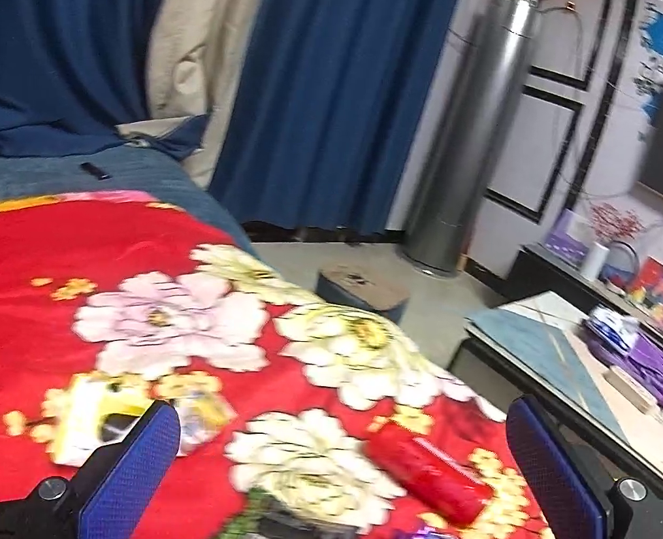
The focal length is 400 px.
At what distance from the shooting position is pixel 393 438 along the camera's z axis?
25.8cm

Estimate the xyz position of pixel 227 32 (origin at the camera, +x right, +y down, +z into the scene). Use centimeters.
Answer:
(-39.5, -90.7, 131.0)

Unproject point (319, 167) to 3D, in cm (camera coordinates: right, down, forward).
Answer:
(-6.3, -51.8, 200.2)

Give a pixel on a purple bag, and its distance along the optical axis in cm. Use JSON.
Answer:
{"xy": [645, 364], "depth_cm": 85.7}

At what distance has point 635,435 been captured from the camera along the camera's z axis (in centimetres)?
62.0

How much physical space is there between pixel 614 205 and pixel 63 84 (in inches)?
105.06

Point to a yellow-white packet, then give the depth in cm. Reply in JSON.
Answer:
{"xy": [97, 423], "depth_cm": 19.5}

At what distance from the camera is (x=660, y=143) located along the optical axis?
152.7 cm

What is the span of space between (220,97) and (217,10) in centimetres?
36.1

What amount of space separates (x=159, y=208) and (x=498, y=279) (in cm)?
231.5

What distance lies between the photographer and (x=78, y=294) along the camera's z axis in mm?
314

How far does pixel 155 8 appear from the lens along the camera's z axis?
3.688 ft

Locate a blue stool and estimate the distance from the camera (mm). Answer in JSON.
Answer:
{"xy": [361, 292], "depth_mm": 1328}

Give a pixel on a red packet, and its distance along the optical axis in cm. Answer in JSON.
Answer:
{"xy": [426, 477], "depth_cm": 23.3}

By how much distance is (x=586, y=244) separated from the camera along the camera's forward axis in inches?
75.85

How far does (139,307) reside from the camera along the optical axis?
1.091 feet

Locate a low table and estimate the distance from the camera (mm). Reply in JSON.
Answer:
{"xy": [554, 351], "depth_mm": 882}

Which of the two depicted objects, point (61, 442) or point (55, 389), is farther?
point (55, 389)

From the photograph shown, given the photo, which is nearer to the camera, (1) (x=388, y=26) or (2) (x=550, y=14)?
(1) (x=388, y=26)

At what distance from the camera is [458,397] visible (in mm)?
328

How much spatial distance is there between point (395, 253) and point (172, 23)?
6.043 feet

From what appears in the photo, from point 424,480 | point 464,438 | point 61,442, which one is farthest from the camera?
point 464,438
